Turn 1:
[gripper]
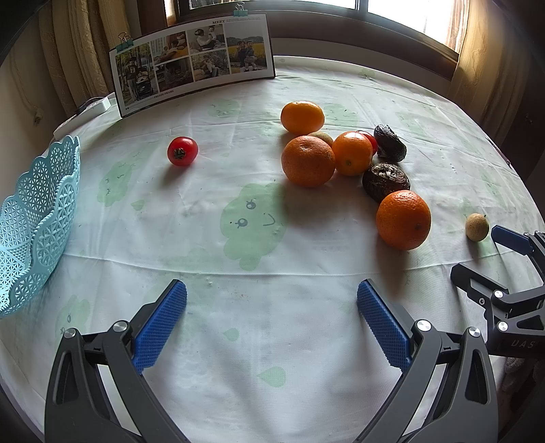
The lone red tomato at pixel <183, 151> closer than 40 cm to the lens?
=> Yep
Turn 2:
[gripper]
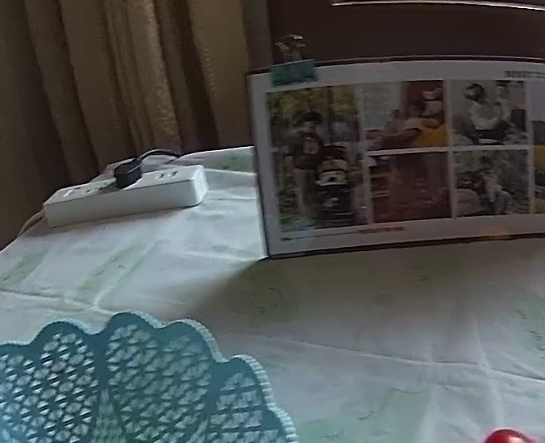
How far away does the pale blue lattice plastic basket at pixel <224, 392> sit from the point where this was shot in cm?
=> Approx. 20.5 cm
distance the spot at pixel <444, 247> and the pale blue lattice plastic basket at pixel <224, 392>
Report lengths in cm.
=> Approx. 22.3 cm
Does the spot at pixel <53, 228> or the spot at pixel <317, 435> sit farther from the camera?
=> The spot at pixel <53, 228>
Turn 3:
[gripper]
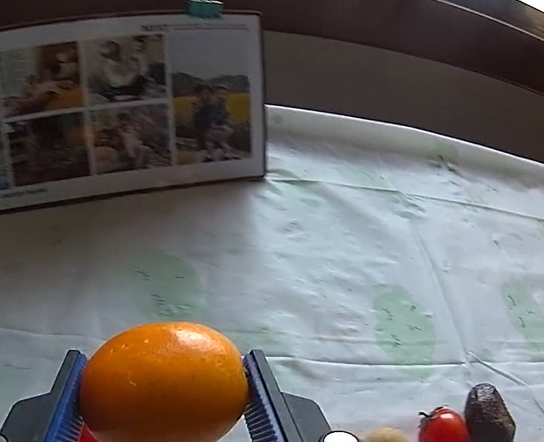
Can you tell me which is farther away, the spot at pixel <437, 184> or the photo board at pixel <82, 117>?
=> The spot at pixel <437, 184>
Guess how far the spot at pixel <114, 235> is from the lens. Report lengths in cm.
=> Approx. 28.7 cm
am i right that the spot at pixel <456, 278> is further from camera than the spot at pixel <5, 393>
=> Yep
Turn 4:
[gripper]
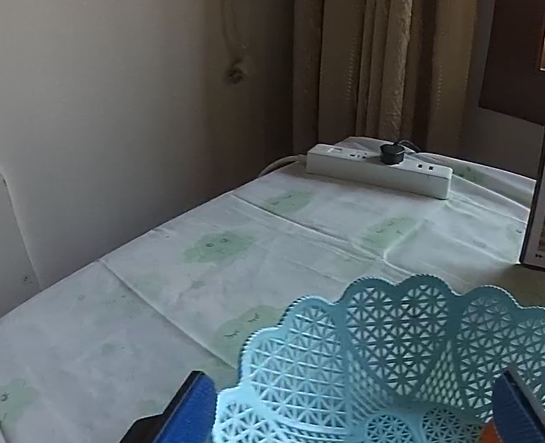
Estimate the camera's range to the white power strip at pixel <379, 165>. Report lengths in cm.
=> Approx. 49.1 cm
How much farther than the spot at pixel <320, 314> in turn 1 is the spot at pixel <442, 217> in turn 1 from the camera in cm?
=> Approx. 3.6 cm
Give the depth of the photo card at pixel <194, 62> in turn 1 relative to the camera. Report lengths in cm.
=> Approx. 26.1 cm
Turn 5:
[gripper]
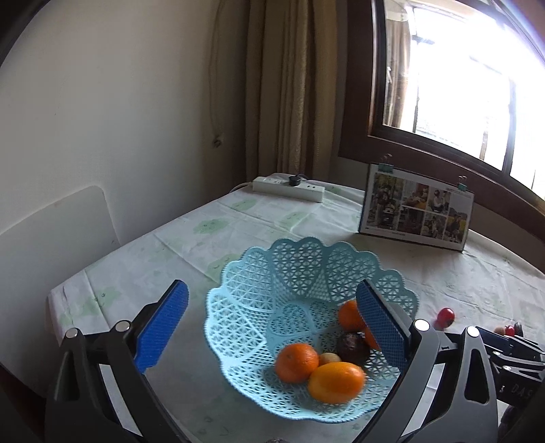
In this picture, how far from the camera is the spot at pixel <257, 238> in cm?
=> Approx. 36.3 cm
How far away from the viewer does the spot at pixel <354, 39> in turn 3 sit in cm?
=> Approx. 70.0 cm
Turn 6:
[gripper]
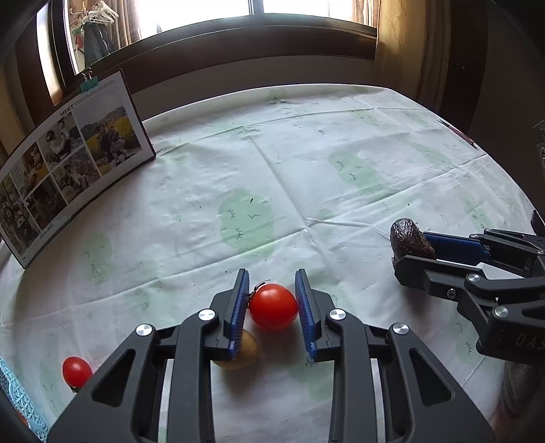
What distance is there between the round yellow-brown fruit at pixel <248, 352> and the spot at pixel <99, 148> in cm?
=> Approx. 28.1 cm
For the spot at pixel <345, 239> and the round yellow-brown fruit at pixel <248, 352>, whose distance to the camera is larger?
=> The spot at pixel <345, 239>
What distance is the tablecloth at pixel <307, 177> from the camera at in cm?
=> Approx. 19.3 cm
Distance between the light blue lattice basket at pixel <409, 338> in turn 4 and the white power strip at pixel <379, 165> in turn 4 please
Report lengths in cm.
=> Approx. 29.7 cm
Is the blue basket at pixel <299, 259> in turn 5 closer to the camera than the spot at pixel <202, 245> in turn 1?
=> Nope
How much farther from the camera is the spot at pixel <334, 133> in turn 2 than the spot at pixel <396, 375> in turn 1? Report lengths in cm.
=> 28.2 cm
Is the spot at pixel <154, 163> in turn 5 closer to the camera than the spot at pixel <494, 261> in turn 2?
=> Nope
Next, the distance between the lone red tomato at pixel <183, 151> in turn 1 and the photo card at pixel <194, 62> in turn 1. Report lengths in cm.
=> Approx. 24.2 cm
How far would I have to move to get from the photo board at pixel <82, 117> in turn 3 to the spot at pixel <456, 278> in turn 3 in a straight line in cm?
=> Approx. 30.8 cm
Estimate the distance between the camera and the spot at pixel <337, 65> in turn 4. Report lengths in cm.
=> Approx. 78.4 cm
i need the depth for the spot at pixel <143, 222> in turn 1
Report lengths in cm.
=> Approx. 13.9 cm
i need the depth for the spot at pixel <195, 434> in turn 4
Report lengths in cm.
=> Approx. 9.8 cm
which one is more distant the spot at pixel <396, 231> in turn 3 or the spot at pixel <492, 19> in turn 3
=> The spot at pixel <492, 19> in turn 3
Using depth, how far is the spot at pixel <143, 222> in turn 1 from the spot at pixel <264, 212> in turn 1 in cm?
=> Approx. 9.4 cm
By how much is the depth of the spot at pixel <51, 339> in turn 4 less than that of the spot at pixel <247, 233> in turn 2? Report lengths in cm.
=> 14.9 cm
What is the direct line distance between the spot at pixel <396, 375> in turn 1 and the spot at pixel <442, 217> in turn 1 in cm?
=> Approx. 13.7 cm
